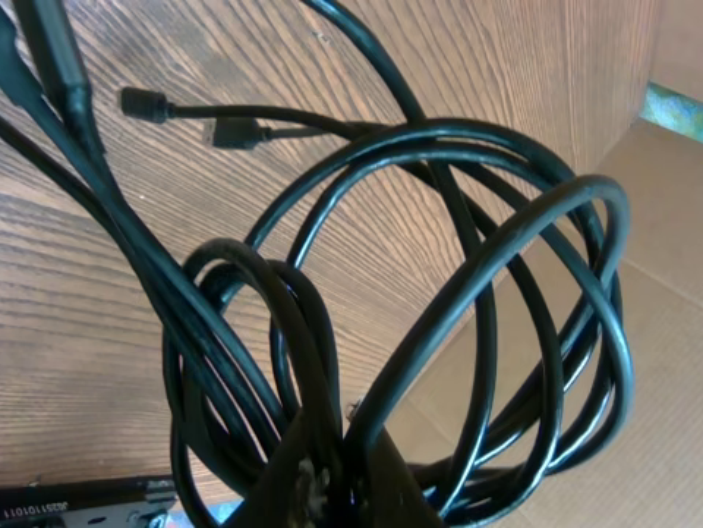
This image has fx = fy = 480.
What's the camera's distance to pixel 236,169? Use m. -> approx. 0.297 m
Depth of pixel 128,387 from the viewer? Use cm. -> approx. 34.2 cm
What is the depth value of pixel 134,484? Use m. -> approx. 0.404 m
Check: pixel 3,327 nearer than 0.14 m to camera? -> no
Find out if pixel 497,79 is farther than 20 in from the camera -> no
